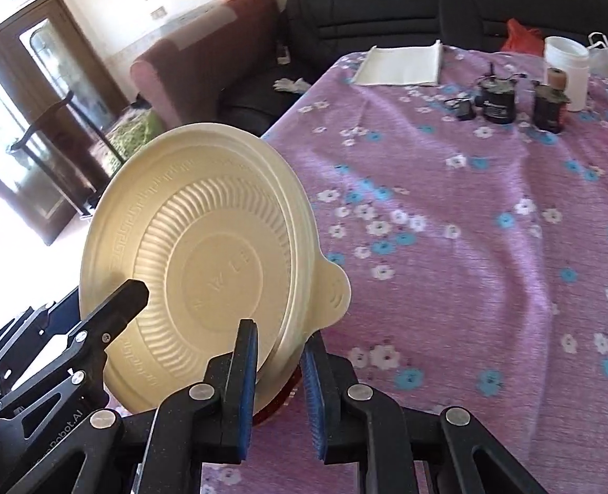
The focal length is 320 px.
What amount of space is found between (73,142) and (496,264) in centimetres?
168.1

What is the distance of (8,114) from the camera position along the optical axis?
1.726 meters

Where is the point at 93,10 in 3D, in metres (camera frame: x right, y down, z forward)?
(-1.915, -2.262, 1.928)

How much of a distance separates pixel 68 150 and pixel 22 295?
1680 mm

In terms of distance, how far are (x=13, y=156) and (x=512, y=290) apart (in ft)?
10.835

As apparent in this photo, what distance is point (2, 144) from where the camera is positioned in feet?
5.825

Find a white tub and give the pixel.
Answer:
[571,70]

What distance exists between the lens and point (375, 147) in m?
0.438

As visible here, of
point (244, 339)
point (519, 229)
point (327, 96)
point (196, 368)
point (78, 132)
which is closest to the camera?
point (244, 339)

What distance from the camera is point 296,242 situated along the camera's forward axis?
11.2 cm

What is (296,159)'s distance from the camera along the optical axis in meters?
0.466

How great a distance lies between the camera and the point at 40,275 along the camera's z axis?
2014 millimetres

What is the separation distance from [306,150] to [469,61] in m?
0.412

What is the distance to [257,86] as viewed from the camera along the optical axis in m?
1.362

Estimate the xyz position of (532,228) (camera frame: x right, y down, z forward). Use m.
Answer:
(0.234, -0.018, 0.268)

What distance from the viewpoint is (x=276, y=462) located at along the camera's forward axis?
0.726 feet

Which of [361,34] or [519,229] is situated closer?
[519,229]

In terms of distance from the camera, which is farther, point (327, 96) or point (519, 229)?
point (327, 96)
